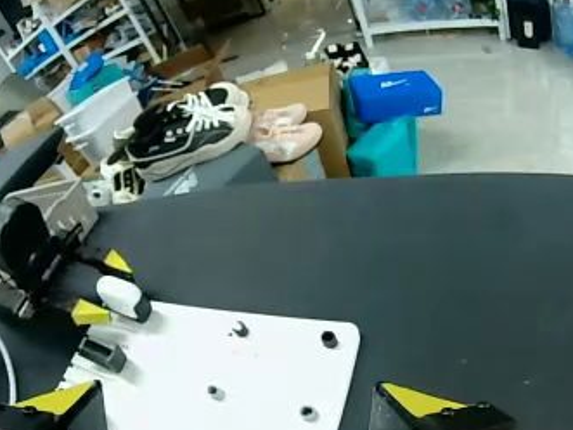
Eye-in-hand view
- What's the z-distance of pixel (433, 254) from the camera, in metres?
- Somewhere near 0.312 metres.
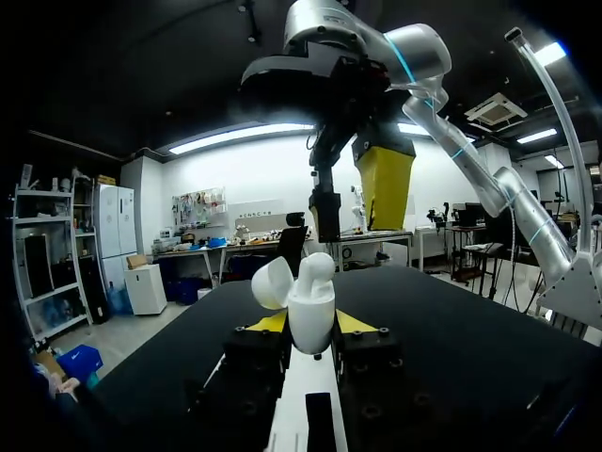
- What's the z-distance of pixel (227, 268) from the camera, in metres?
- Somewhere near 2.738 metres.
